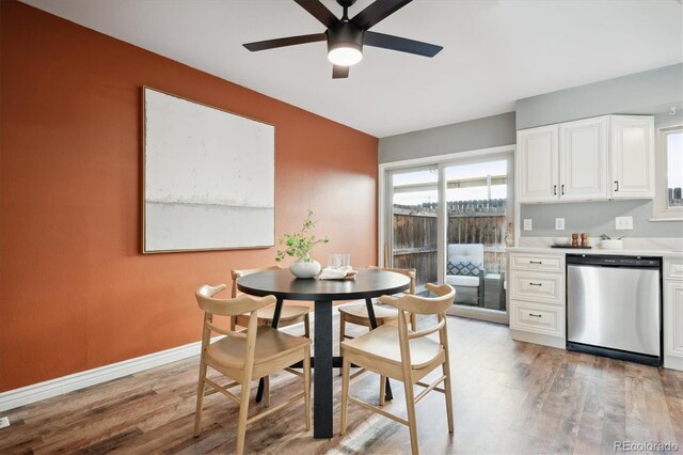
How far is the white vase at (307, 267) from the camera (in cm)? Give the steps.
Edges: (289, 266), (321, 266)
Actual span ≈ 21.0 cm
Apparent span = 321 - 289 = 32 px
Focal length ≈ 340 px
Depth = focal length × actual span / apparent span = 340 × 21.0 / 32 = 223.1 cm
